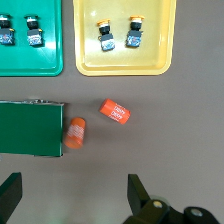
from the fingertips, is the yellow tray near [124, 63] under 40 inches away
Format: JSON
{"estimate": true}

